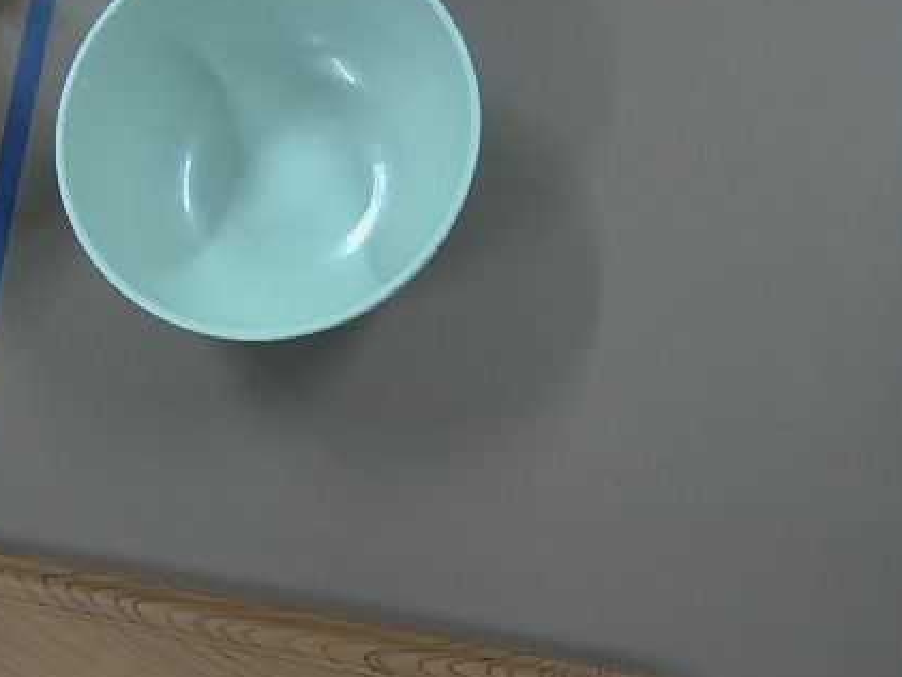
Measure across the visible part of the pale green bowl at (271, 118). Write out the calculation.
True size ≈ 13.4 cm
Edge pixels: (56, 134), (478, 134)
Size in the image = 478 - 56 = 422 px
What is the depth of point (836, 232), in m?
0.344
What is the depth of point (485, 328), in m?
0.351
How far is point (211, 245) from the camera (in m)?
0.355
